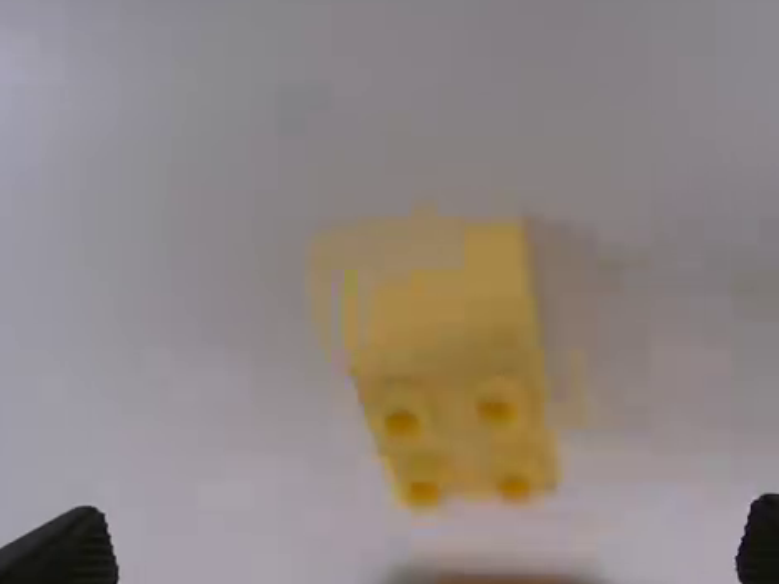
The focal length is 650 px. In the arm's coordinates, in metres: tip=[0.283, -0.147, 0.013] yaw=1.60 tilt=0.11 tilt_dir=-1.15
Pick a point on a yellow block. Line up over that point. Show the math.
Yellow block: pixel (451, 363)
Going straight down, the gripper lands at: (440, 442)
Offset right in the image: about 0.001 m
Offset up in the image: about 0.016 m
Image right, in the arm's axes = (cos(yaw), sin(yaw)) = (cos(1.60), sin(1.60)) = (-0.029, 1.000)
Image up, in the arm's axes = (-sin(yaw), cos(yaw)) = (-1.000, -0.029)
Move = offset right * image right + offset up * image up = 0.001 * (-0.029, 1.000) + 0.016 * (-1.000, -0.029) = (-0.016, 0.001) m
Goal = tip + move = (0.283, -0.147) + (-0.016, 0.001) = (0.267, -0.146) m
Distance to move = sqrt((-0.016)^2 + 0.001^2) = 0.016 m
Lined up before moving (within 0.02 m)? 0.016 < 0.02, so yes
